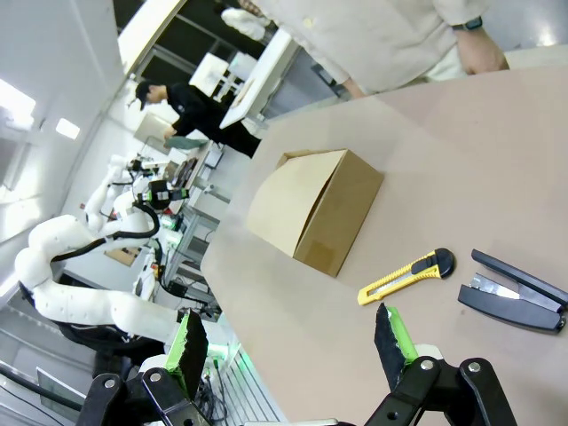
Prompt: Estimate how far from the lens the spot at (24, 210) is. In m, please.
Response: Approximately 3.136 metres.

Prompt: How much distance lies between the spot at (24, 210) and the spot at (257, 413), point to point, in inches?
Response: Approximately 160.0 inches.

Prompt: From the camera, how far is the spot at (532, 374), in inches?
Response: Approximately 7.9 inches.

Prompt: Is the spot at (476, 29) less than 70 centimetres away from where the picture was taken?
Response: Yes.

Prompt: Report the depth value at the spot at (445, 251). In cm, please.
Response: Approximately 33.8 centimetres.

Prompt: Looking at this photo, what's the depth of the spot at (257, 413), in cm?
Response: Approximately 72.2 centimetres.

